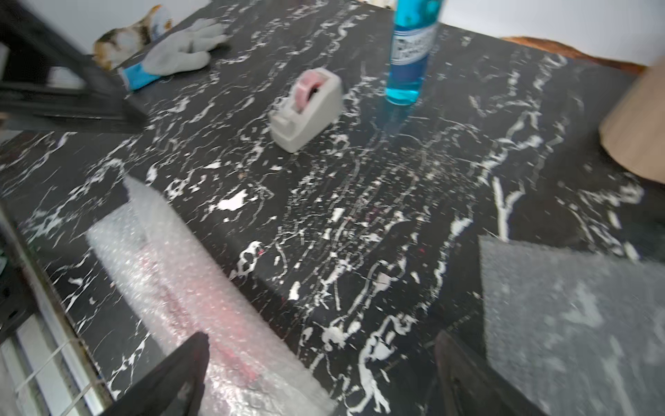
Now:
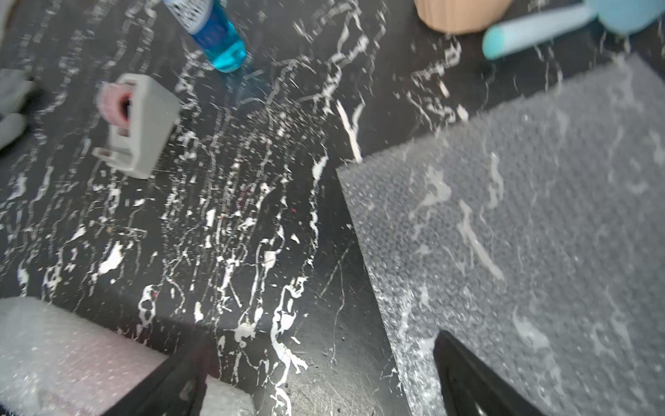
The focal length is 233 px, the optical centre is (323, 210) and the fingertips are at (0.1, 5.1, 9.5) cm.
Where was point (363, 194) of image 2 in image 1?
[502, 273]
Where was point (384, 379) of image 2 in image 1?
out of view
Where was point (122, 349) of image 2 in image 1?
[230, 286]
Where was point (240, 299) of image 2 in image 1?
[340, 302]
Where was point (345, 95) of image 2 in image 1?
[505, 176]
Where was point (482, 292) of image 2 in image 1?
out of view
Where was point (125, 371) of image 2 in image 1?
[236, 310]
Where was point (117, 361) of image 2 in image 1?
[227, 295]
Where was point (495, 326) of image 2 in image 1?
out of view
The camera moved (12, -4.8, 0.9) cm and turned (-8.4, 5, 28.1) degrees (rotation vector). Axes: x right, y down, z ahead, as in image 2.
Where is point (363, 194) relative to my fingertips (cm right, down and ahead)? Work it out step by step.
Same point in image 1: (502, 273)
Lens distortion: small
With the camera's turn undone = (502, 273) rotated by (8.4, -5, -28.1) degrees = (472, 156)
Shift in x = 472 - 363 = 109 px
Pixels from centre = 472 - 323 = 149 px
Depth = (focal length * move right - pixels from centre * move ahead) / shift = (233 * 12 - 149 * 0.9) / 109 = (2796 - 134.1) / 109 = 2661.9 / 109 = 24.4 cm
Right of the camera = (x - centre x) * depth / focal length = (363 - 323) * 24.4 / 233 = 4.2 cm
Down from the camera = (y - centre y) * depth / focal length = (194 - 210) * 24.4 / 233 = -1.7 cm
From the fingertips = (right, down, depth) - fingertips = (4.2, -1.7, 24.4) - (0.1, 5.1, 9.5) = (4.1, -6.8, 14.9) cm
Between the fingers? no
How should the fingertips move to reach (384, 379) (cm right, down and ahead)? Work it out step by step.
Same point in image 1: out of view, so can't triangulate
Depth by eye: about 21.0 cm
Right of the camera: about 5.5 cm
Down from the camera: about 14.2 cm
From the fingertips = (right, down, depth) - fingertips = (5.5, 14.2, 21.0) - (0.1, 5.1, 9.5) = (5.4, 9.1, 11.5) cm
Between the fingers? no
